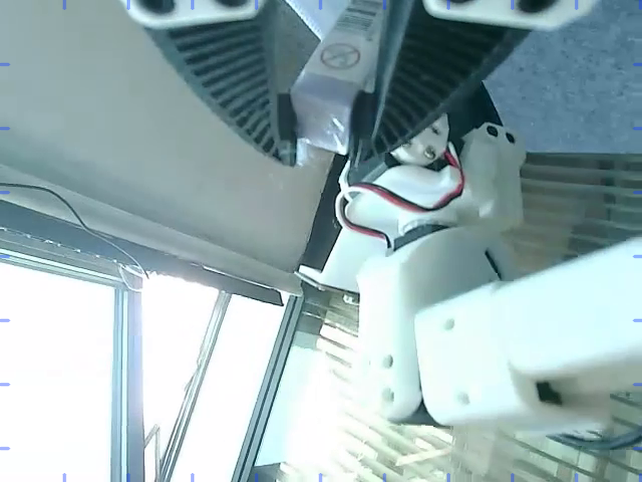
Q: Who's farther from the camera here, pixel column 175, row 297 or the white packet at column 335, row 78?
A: Pixel column 175, row 297.
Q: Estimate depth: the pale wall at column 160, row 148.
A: 553 mm.
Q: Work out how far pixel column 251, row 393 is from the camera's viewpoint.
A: 834 mm.
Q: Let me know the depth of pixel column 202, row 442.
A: 878 mm.
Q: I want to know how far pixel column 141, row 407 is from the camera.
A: 998 mm.
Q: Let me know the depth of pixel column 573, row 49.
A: 403 mm.
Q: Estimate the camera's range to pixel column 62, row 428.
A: 869 mm.
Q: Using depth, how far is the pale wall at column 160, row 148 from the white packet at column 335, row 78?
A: 474 mm.
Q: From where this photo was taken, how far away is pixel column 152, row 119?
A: 540 mm.
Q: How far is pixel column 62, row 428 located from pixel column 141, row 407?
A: 165 mm.
